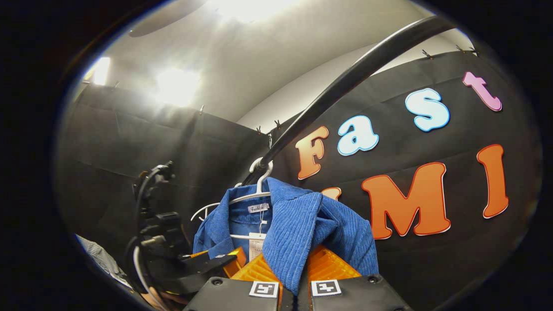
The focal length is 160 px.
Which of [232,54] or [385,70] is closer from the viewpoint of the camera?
[385,70]

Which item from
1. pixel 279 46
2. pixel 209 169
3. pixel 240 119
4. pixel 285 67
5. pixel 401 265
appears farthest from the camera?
pixel 240 119

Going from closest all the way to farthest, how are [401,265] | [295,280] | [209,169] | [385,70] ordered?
[295,280]
[401,265]
[385,70]
[209,169]

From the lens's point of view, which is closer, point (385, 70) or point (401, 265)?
point (401, 265)

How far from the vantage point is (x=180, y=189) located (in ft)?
2.658

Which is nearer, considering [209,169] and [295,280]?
[295,280]

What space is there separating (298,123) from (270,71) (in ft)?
7.379

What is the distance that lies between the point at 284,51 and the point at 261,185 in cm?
204.7

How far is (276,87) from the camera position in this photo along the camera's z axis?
2.337 metres

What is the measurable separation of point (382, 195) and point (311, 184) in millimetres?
406

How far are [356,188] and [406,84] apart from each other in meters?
0.646

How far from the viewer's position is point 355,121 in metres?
0.737

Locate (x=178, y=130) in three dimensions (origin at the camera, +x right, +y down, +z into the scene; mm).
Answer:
(-695, -210, 971)

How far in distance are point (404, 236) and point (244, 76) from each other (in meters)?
2.535

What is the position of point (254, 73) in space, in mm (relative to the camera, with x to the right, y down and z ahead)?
(-347, -1340, 2023)

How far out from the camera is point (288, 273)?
2.56 inches

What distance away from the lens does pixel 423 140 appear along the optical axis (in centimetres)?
41.5

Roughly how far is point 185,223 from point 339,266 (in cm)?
94.2

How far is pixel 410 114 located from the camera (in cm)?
48.6

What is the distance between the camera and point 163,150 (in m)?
0.870

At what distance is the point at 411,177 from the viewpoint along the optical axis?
42.7cm

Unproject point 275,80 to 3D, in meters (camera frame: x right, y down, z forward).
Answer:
(-0.045, -1.292, 2.177)

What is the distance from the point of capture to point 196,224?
76.2 centimetres
